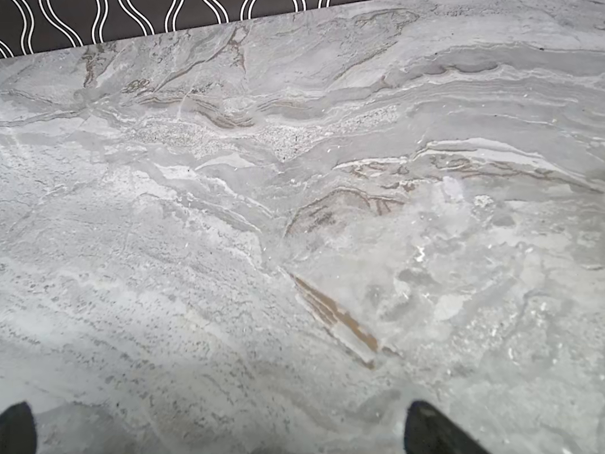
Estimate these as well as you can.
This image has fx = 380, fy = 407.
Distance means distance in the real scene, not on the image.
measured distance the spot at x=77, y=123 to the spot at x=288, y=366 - 23.5 cm
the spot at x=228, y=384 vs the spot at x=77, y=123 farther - the spot at x=77, y=123
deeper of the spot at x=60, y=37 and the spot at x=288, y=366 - the spot at x=60, y=37
